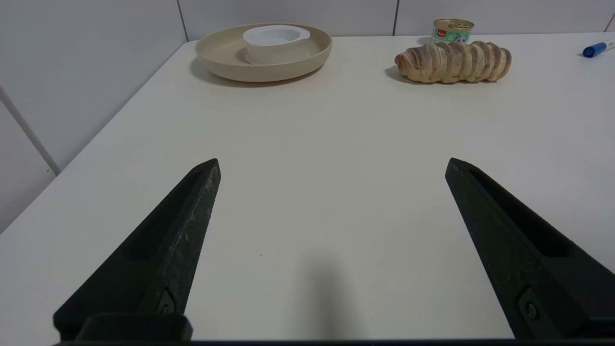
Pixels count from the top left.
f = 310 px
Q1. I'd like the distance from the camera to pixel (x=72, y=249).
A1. Approx. 234mm.

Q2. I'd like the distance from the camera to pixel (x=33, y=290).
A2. Approx. 209mm.

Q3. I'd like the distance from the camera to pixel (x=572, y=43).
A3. Approx. 529mm.

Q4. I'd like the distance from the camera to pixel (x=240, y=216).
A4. Approx. 252mm.

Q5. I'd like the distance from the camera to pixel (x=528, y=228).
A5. Approx. 84mm.

